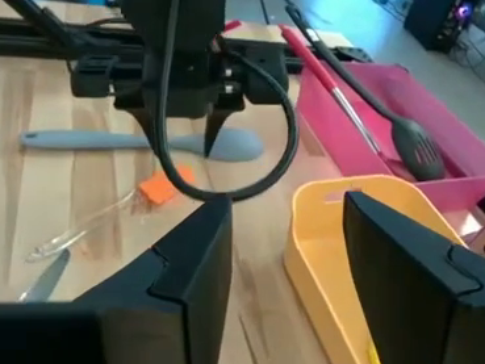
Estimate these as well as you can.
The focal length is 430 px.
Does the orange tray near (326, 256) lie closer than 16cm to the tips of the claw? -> No
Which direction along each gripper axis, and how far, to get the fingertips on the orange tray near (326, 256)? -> 6.1cm right; 20.0cm down; 26.0cm forward
